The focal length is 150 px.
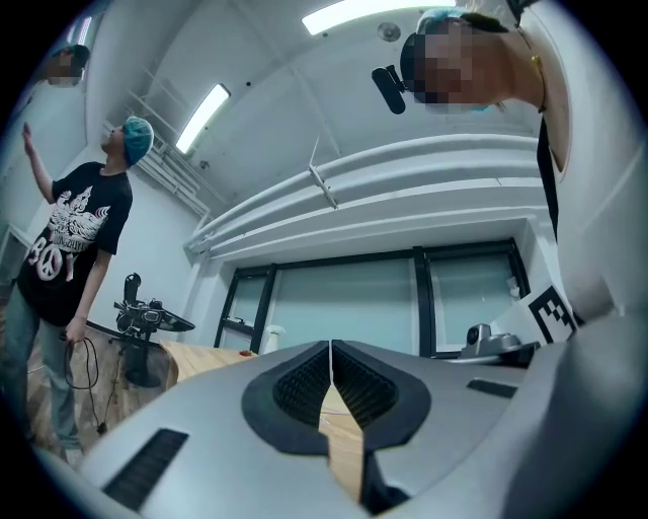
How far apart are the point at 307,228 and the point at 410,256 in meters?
1.009

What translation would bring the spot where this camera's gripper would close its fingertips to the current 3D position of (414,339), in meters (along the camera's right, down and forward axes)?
(0.634, 0.522, 0.860)

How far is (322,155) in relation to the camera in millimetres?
1890

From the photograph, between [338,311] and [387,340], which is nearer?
[387,340]

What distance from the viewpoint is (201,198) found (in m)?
2.377

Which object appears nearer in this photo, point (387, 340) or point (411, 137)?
point (387, 340)

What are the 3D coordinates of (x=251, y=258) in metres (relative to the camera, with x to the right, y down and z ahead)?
(-1.012, -0.032, 1.906)

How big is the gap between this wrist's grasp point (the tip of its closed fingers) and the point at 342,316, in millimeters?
1278

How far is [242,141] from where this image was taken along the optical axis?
5.766ft

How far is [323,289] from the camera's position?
1520 mm

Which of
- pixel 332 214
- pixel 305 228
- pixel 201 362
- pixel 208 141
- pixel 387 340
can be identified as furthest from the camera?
pixel 208 141

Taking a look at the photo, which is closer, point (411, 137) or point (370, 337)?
point (370, 337)

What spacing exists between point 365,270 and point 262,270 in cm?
137.7

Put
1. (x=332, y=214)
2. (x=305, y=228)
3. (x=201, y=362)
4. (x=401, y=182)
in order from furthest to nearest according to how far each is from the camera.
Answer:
1. (x=305, y=228)
2. (x=332, y=214)
3. (x=401, y=182)
4. (x=201, y=362)

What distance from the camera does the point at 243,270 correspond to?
2246mm

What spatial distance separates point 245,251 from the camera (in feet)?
6.369

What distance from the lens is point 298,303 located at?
5.174 feet

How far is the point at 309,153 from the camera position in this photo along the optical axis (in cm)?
189.0

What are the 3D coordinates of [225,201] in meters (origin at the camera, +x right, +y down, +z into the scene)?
(-2.150, -1.265, 2.735)

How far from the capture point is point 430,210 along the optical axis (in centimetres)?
103.1

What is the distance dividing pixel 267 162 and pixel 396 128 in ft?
6.207

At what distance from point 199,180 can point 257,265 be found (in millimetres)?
2152

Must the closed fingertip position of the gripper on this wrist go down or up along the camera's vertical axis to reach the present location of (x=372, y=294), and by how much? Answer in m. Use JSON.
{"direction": "down", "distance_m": 0.234}

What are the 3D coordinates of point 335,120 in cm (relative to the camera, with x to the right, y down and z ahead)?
(9.4, -167.7, 142.7)

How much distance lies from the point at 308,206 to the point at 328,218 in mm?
220

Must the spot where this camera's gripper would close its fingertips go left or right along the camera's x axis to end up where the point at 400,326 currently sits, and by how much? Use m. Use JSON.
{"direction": "right", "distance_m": 0.550}

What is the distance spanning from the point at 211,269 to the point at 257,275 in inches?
43.10
